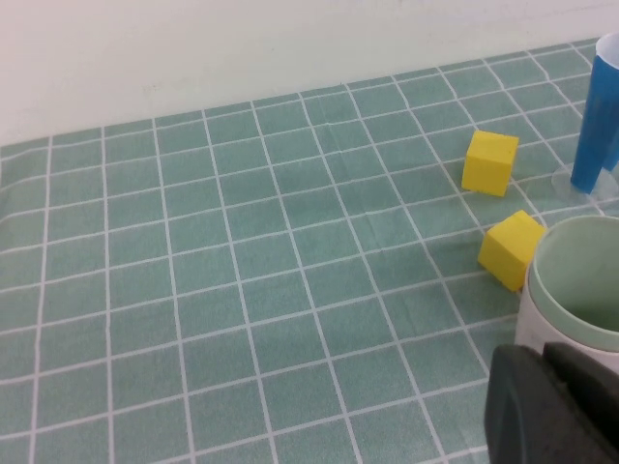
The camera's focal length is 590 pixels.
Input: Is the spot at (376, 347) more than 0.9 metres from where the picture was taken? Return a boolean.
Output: false
